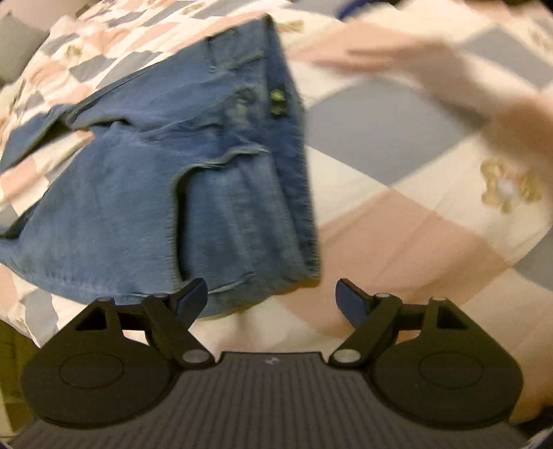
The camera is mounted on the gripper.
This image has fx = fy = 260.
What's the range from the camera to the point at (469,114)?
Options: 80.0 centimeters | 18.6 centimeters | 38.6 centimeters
18.6 centimeters
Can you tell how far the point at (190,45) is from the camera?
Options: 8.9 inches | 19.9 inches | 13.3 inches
13.3 inches
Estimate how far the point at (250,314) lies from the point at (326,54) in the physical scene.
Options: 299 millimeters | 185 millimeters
299 millimeters
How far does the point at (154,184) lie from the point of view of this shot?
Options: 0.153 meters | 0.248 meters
0.248 meters
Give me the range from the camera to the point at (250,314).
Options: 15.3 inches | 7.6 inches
7.6 inches
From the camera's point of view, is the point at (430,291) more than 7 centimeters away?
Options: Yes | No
Yes
